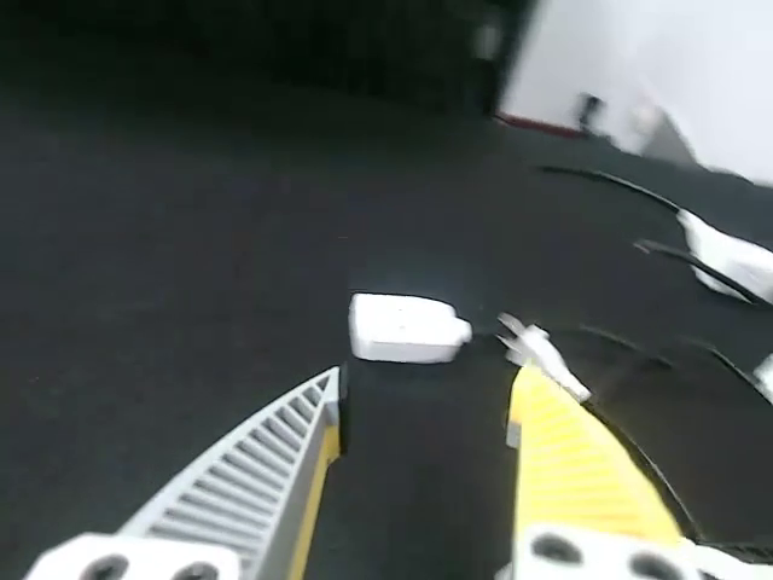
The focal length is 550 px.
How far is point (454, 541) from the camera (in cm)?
22.8
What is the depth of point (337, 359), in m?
0.27
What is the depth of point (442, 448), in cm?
25.3
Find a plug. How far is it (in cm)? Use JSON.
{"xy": [399, 329], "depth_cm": 26.8}
